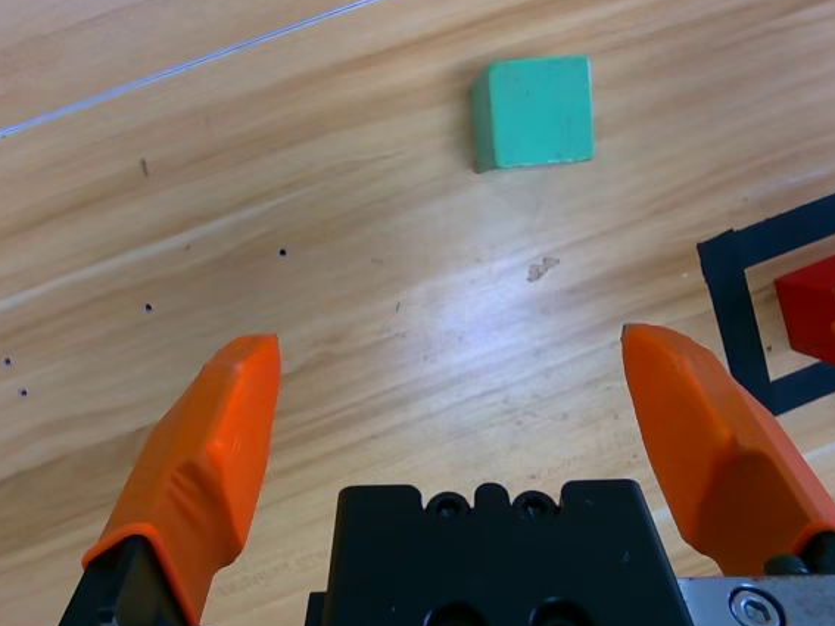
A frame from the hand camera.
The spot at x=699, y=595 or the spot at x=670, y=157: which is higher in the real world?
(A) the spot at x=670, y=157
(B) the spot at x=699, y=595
B
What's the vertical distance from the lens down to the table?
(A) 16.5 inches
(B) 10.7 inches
B
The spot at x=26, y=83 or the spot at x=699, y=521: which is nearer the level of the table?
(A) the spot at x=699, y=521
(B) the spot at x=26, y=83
B
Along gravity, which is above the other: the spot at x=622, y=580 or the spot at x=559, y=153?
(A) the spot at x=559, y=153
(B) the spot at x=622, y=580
B
